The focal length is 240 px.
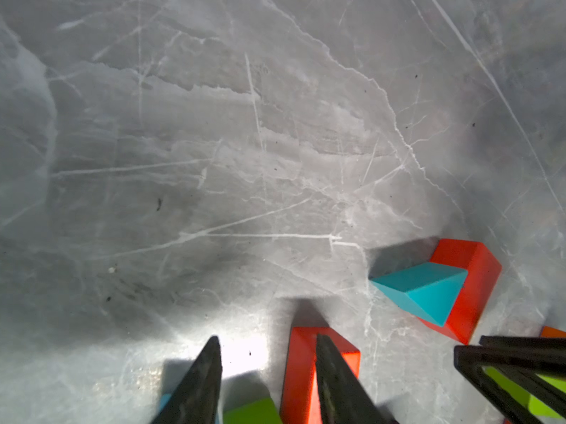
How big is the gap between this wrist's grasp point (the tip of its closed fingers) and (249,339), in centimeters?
4.8

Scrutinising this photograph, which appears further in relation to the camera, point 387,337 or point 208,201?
point 387,337

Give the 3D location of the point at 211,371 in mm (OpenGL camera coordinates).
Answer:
(-23, -49, -77)

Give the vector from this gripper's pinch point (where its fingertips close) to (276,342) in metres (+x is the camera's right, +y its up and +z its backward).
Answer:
(-0.002, -0.022, -0.047)

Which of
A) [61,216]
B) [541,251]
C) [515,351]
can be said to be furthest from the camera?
[541,251]

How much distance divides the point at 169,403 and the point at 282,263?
89mm

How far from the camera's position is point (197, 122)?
4.98 inches

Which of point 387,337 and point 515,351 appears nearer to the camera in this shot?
point 515,351

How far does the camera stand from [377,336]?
0.554 ft

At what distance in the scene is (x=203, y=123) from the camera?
12.8cm

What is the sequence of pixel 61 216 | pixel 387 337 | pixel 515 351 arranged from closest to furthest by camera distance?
pixel 61 216 → pixel 515 351 → pixel 387 337

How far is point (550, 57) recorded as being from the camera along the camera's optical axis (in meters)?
0.251

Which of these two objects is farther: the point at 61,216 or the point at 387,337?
the point at 387,337

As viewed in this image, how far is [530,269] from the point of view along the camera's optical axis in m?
0.235

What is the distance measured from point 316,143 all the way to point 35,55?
14.2cm

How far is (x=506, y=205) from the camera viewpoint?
223 mm

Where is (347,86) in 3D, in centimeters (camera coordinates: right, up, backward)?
(4.3, 7.9, -16.1)

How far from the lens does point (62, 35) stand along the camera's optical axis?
10.6 centimetres

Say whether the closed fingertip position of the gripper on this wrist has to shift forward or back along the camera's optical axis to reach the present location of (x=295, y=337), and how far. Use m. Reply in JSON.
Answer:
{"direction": "forward", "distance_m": 0.044}

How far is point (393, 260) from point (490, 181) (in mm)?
124

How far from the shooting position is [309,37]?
0.151 meters

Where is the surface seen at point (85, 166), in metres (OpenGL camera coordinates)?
(-0.093, 0.020, -0.109)

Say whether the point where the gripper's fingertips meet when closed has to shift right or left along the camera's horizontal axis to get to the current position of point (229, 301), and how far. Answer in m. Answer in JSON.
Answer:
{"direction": "left", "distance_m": 0.028}

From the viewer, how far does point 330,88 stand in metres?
0.156

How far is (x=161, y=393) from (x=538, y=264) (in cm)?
33.8

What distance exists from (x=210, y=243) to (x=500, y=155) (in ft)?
0.857

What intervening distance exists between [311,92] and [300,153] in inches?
1.50
